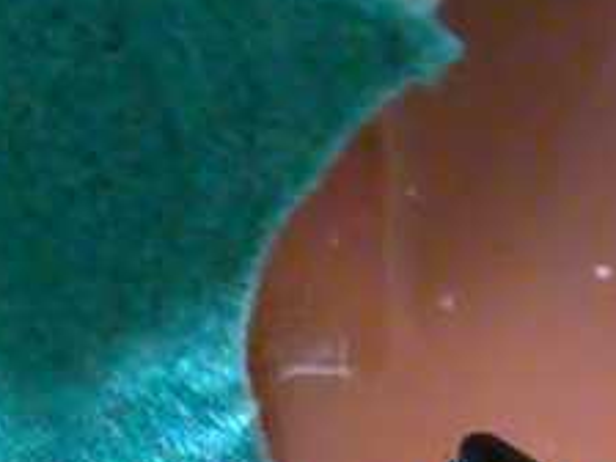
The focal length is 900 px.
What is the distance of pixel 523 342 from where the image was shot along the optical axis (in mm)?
125

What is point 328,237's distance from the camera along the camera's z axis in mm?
113

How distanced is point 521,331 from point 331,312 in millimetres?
25

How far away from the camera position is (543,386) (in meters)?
0.128

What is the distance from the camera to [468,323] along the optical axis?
0.404ft

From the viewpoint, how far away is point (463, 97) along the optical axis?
0.110 m

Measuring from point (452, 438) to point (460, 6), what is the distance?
0.188 feet

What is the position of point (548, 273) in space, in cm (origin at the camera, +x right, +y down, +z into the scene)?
(2.9, 0.5, 12.3)

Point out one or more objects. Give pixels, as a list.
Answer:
- green sponge (17, 136)

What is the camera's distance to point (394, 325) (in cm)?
12.0

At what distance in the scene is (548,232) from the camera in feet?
0.396

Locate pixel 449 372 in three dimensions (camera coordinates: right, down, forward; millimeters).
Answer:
(17, 18, 125)

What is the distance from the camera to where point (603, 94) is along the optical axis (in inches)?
4.54

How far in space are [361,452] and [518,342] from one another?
0.082ft
